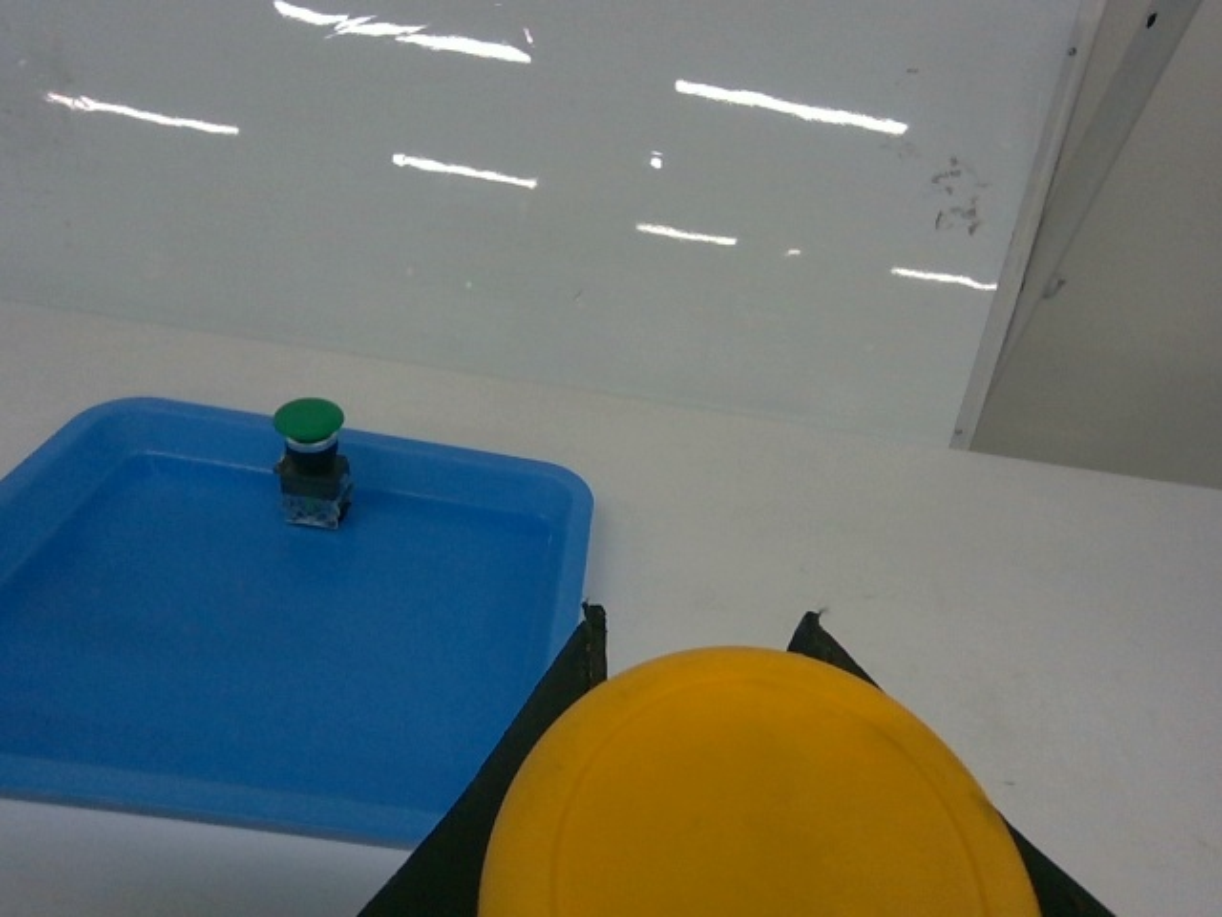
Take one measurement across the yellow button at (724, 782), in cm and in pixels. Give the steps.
Physical size ≈ 4.0 cm
Opposite edges: (514, 782), (976, 782)
Size in pixels = 976 - 514 = 462 px
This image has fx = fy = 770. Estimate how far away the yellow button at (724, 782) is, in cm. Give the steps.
Depth = focal length · physical size / size in pixels = 770 · 4.0 / 462 = 6.7 cm
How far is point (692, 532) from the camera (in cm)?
53.1
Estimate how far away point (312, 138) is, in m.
0.59
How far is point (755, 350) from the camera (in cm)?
66.5
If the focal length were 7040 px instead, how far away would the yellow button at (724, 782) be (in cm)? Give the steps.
Depth = focal length · physical size / size in pixels = 7040 · 4.0 / 462 = 61.0 cm
